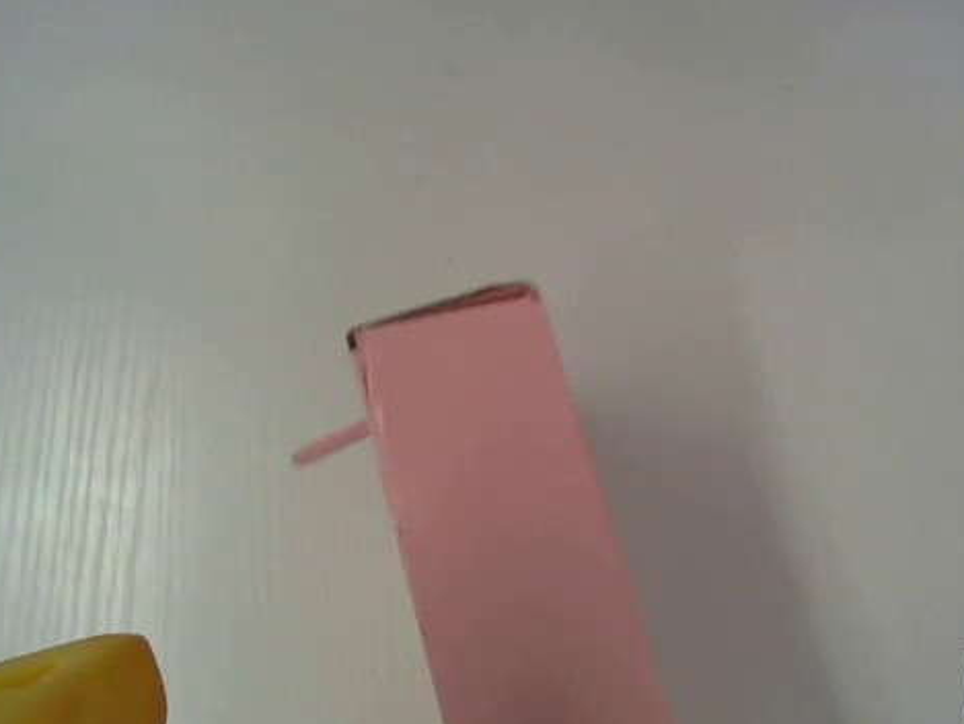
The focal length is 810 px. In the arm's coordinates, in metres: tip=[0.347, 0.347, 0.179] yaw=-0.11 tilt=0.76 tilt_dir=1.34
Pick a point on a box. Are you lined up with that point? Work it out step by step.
Box: pixel (525, 578)
Where the gripper would land if lowered vertically: (545, 658)
Gap right in the picture ≈ -0.003 m
Gap up in the picture ≈ 0.013 m
Picture right, in the arm's axes = (cos(yaw), sin(yaw)) = (cos(-0.11), sin(-0.11)) = (0.994, -0.110)
Picture up, in the arm's axes = (-sin(yaw), cos(yaw)) = (0.110, 0.994)
Move = gap right · picture right + gap up · picture up = -0.003 · (0.994, -0.110) + 0.013 · (0.110, 0.994) = (-0.002, 0.013) m
Goal = tip + move = (0.347, 0.347) + (-0.002, 0.013) = (0.345, 0.360) m
Distance to move = √((-0.002)² + 0.013²) = 0.013 m
Lined up (within 0.02 m)? 0.013 < 0.02, so yes
